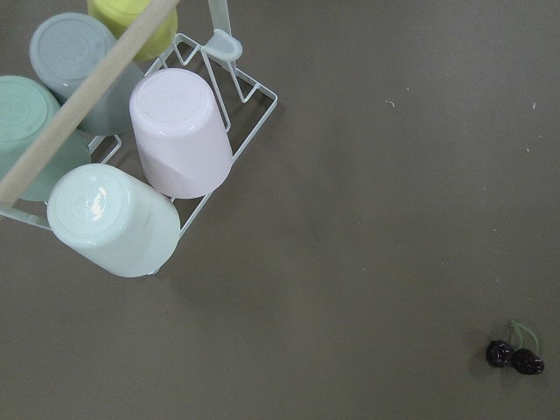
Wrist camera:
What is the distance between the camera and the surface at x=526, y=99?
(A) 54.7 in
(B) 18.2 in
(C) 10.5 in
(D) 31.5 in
B

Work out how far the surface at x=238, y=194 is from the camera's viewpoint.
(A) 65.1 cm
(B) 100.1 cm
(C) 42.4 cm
C

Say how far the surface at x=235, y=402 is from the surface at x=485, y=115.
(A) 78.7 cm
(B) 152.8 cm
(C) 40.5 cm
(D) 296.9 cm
C

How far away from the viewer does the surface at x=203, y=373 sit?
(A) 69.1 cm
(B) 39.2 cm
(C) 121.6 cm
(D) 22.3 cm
B

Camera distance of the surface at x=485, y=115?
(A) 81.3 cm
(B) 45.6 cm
B

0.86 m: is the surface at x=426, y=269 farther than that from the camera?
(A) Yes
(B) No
B

